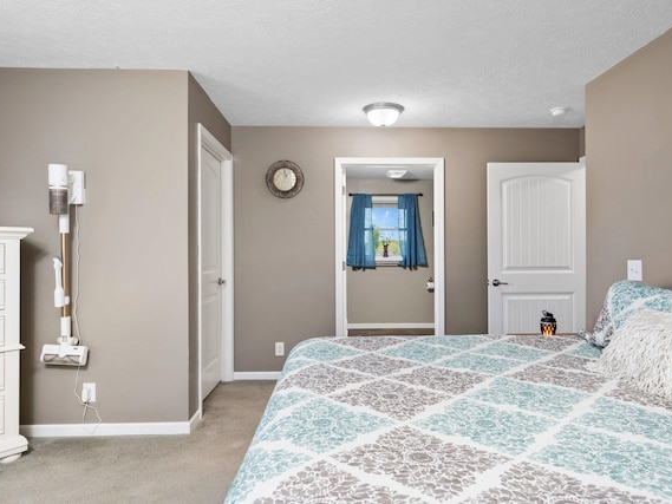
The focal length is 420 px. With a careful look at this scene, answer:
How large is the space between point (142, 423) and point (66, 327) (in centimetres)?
77

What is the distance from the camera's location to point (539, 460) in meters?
0.91

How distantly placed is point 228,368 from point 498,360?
2.75 metres

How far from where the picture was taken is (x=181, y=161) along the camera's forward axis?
277cm

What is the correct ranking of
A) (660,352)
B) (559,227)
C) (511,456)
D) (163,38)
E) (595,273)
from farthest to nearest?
1. (559,227)
2. (595,273)
3. (163,38)
4. (660,352)
5. (511,456)

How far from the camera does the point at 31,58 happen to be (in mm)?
2599

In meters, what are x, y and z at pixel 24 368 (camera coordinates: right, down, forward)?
(-1.99, 0.75, 2.72)

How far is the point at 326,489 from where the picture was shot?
817mm

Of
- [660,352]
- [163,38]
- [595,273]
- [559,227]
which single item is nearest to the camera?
[660,352]

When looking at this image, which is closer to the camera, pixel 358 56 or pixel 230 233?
pixel 358 56

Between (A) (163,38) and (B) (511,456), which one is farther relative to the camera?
(A) (163,38)

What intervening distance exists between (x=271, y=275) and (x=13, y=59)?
93.1 inches

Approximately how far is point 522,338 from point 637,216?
0.99 m

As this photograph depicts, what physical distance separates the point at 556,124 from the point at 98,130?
148 inches

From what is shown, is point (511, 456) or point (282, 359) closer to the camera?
point (511, 456)

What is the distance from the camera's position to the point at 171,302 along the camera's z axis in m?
2.76

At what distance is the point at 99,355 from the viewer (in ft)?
8.96

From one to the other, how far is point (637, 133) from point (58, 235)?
3574 mm

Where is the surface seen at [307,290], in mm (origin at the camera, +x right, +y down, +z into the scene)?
(-265, 367, 3923)

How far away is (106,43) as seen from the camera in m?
2.39

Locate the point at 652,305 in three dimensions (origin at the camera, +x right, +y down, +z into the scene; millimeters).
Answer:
(1354, 227, 1740)

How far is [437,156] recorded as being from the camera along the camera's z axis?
3.91 metres

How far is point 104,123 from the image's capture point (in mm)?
2752
